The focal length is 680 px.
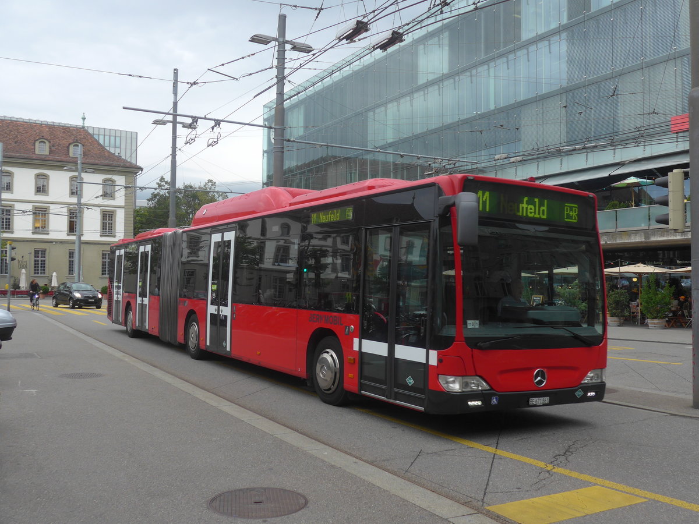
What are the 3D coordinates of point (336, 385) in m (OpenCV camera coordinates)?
(-0.17, 1.62, 8.84)

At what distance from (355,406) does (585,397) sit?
9.70 ft

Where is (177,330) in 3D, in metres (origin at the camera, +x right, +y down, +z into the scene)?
(-3.89, 1.55, 15.27)

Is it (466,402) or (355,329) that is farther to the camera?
(355,329)

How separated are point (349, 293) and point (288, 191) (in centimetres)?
370

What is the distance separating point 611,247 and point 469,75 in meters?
11.9

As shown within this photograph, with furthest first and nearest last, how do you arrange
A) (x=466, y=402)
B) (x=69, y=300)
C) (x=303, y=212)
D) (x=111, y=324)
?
(x=69, y=300), (x=111, y=324), (x=303, y=212), (x=466, y=402)

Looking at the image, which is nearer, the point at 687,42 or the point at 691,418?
the point at 691,418

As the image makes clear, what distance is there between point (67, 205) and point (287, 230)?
6222 centimetres

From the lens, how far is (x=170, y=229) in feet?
55.3

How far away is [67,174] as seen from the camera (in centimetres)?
6731

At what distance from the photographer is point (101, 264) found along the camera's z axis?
227ft

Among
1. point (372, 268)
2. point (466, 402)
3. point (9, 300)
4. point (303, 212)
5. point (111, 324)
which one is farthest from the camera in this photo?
point (9, 300)

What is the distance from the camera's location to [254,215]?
11.7 m

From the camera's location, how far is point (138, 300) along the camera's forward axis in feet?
60.5

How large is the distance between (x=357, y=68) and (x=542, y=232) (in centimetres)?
3577

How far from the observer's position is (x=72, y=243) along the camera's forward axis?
67375 mm

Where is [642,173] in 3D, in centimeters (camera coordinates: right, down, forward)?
(1297, -393, 2986)

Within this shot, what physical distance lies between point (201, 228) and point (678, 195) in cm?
905

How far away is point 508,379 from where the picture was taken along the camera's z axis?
7105mm

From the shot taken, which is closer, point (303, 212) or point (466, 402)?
point (466, 402)

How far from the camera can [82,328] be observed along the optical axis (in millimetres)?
23188

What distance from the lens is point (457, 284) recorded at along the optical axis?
6.89m
